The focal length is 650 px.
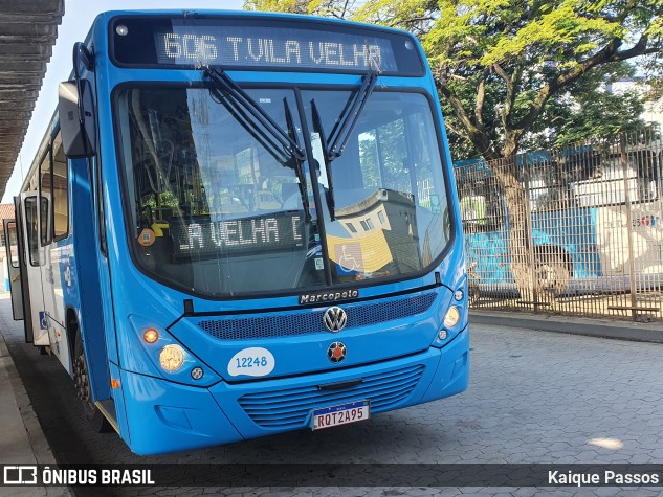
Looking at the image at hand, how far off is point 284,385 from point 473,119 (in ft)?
44.8

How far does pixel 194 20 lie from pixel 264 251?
168 cm

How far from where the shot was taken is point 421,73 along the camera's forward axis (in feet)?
17.0

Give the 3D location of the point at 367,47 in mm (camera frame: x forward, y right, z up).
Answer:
(4965, 273, 1543)

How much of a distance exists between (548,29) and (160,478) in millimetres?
9919

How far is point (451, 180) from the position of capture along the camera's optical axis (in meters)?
5.14

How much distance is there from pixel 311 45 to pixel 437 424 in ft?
10.7

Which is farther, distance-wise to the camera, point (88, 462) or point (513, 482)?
point (88, 462)

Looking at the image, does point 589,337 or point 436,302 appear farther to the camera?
point 589,337

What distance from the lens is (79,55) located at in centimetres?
423

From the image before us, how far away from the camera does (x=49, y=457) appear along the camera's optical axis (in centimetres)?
505

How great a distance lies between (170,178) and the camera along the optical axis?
4.14m

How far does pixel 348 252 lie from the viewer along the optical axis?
4442mm

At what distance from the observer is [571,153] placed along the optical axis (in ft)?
32.6

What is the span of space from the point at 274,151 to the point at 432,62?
32.7ft

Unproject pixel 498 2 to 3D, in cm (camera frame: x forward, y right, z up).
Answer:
(1135, 292, 432)

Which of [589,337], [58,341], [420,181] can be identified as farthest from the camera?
[589,337]

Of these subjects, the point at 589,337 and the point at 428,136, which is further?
the point at 589,337

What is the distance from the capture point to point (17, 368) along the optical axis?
10.4 meters

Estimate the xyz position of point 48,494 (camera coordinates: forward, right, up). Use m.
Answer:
(4.31, -1.88, -1.64)

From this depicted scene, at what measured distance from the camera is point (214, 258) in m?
4.11

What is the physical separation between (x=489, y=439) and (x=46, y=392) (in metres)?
5.97

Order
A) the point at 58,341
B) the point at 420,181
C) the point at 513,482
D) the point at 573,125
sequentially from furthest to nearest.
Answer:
the point at 573,125 → the point at 58,341 → the point at 420,181 → the point at 513,482
